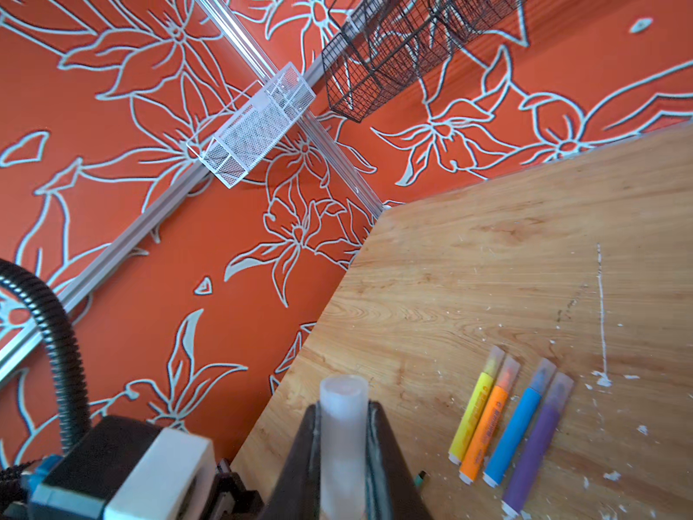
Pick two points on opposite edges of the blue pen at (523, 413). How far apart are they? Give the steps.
Actual size ≈ 13.3 cm
Endpoints: (489, 484), (549, 361)
Size in the image = √((549 - 489)² + (484 - 361)²) = 137 px
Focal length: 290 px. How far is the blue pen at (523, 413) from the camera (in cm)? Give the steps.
Depth = focal length · actual size / size in the image = 290 · 13.3 / 137 = 28.2 cm
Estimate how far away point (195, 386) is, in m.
0.618
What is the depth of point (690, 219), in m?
0.318
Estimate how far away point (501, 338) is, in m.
0.379
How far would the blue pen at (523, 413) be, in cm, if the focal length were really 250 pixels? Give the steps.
Depth = focal length · actual size / size in the image = 250 · 13.3 / 137 = 24.3 cm
